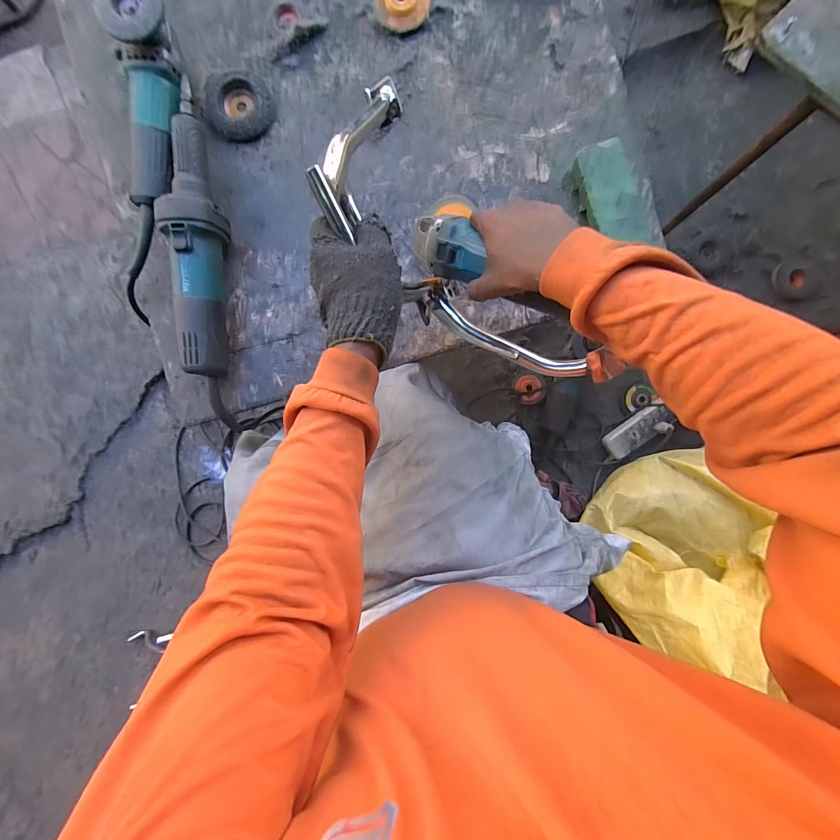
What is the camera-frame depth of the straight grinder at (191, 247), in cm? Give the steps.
Edges: (172, 115), (220, 378)
Real size across the view ≈ 36.2 cm
Size in the image = √((220 - 172)² + (378 - 115)²) = 267 px
Focal length ≈ 370 px
Depth = focal length × real size / size in the image = 370 × 36.2 / 267 = 50.2 cm
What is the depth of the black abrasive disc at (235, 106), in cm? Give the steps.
Edges: (239, 69), (239, 143)
Real size across the view ≈ 10.5 cm
Size in the image = 143 - 69 = 74 px
Depth = focal length × real size / size in the image = 370 × 10.5 / 74 = 52.5 cm
